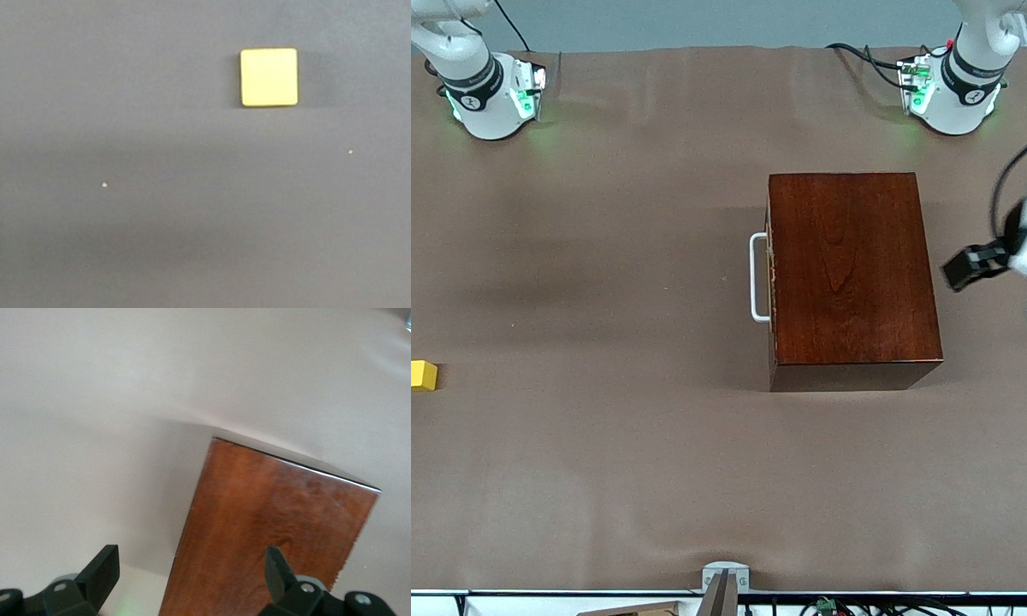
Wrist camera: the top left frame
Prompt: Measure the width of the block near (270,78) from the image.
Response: 5.4 centimeters

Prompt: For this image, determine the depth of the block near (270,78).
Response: 52.2 centimeters

